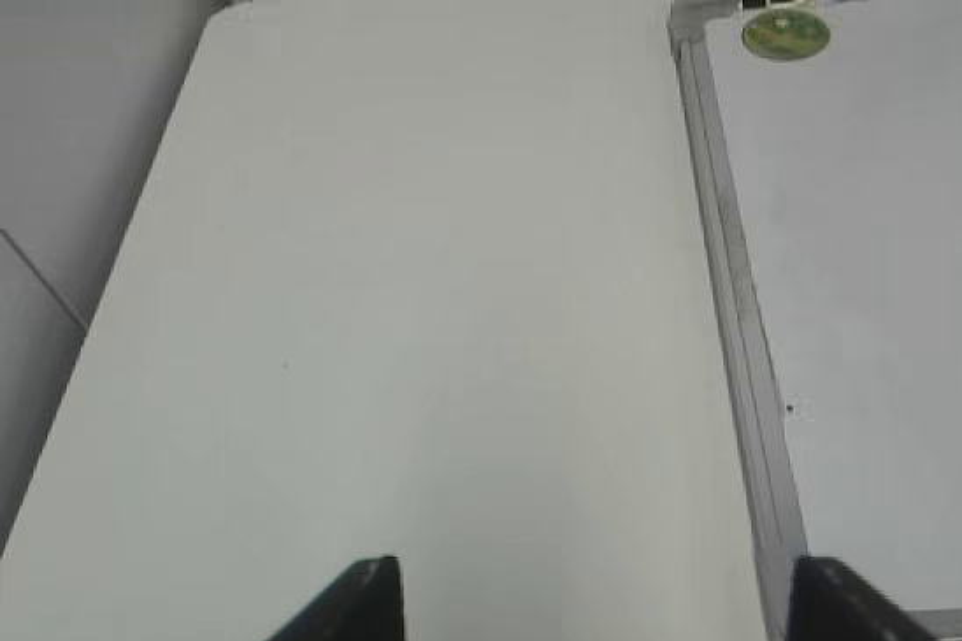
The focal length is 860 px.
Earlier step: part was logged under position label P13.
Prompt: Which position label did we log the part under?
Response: The part was logged under P13.

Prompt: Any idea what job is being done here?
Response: Not clear from this view

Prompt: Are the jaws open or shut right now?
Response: Open

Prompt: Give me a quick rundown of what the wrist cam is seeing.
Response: Mostly a plain pale surface, with a grey strip running down its right side and another whitish panel beyond that. A small green oval item sits near the top right, and two dark tips poke in at the bottom edge. The left side is a darker grey area with a thin line across it.

Prompt: how far is the hand from the board located at (911, 352) at the finger tips
Round it.
Response: 32 cm

